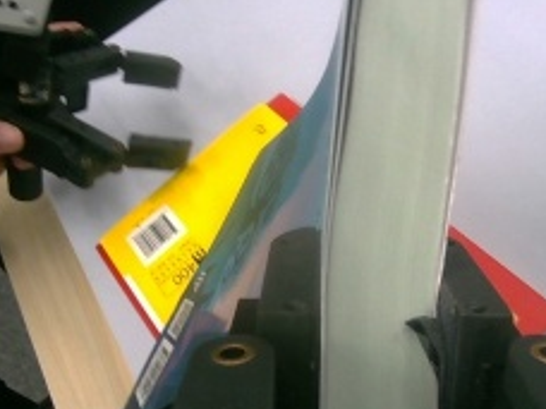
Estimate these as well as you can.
I need to know: is the surface at column 34, row 233 over 80 cm from the camera?

no

How far is the surface at column 142, row 314 from me, looking through this camera?

33.7 cm

Please compute the straight-line distance between the surface at column 410, row 242 and the surface at column 221, row 63.

39.9 cm

Next, the distance between the surface at column 310, row 319 and the surface at column 142, row 314.

28.1 cm

